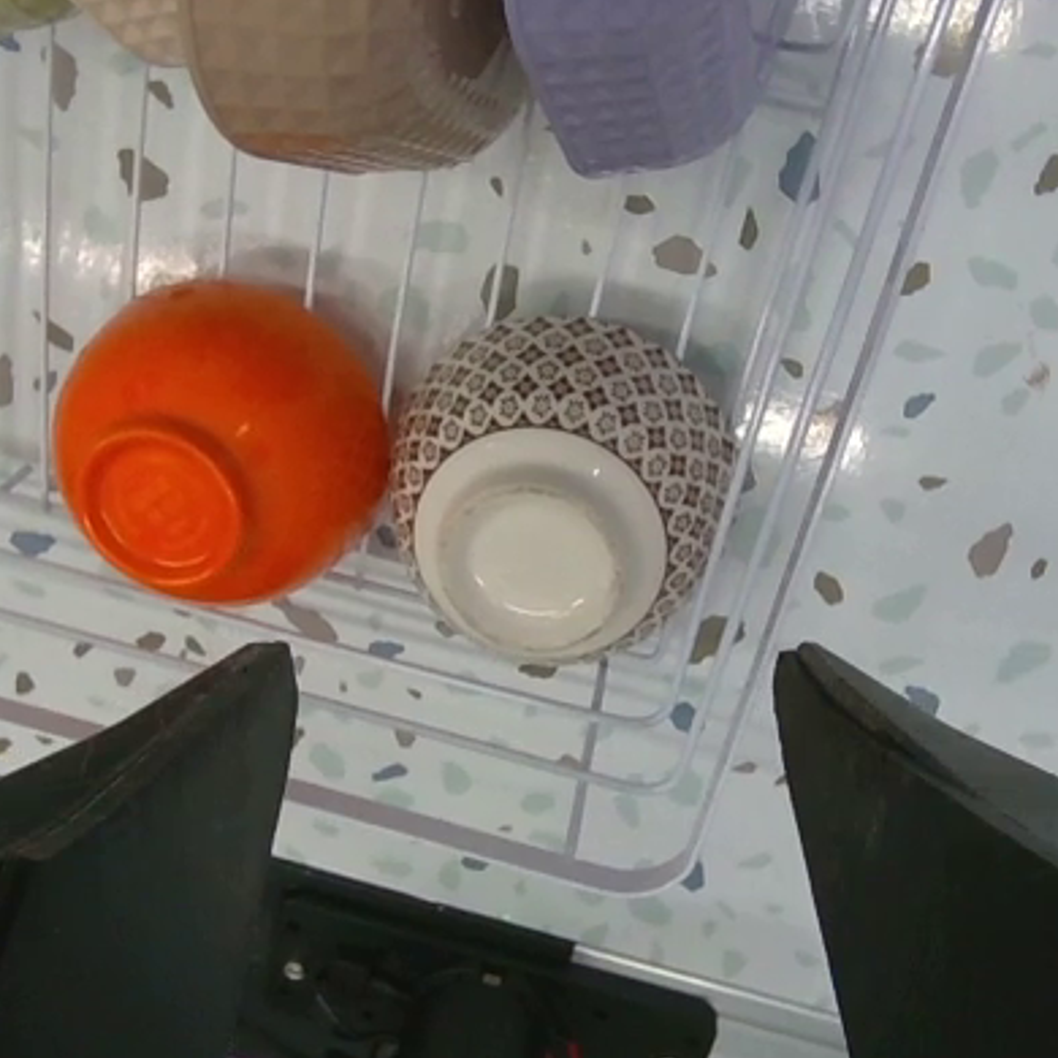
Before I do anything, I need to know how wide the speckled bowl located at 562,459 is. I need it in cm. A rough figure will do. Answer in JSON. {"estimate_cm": 10}
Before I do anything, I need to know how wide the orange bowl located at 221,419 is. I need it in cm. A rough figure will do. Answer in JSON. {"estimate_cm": 10}
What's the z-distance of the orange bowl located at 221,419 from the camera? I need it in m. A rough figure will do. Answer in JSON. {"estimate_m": 0.31}
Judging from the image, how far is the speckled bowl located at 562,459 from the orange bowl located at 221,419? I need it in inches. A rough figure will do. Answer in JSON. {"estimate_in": 4}
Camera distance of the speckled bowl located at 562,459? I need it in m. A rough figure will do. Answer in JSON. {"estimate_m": 0.29}
